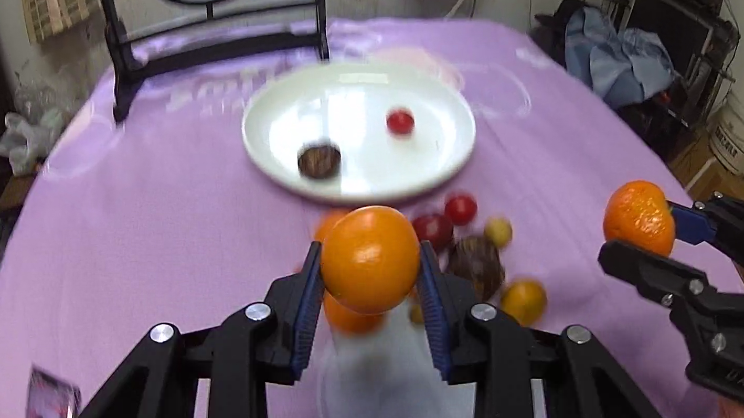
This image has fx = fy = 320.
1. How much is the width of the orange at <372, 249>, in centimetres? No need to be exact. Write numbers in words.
three centimetres
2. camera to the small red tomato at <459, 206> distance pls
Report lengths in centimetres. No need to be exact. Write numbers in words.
twenty-seven centimetres
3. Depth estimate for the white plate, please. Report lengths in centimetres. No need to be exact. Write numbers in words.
forty-one centimetres
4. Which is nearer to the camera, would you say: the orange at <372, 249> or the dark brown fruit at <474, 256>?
the orange
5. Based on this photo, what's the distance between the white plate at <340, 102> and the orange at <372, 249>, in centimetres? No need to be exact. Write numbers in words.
thirty-three centimetres
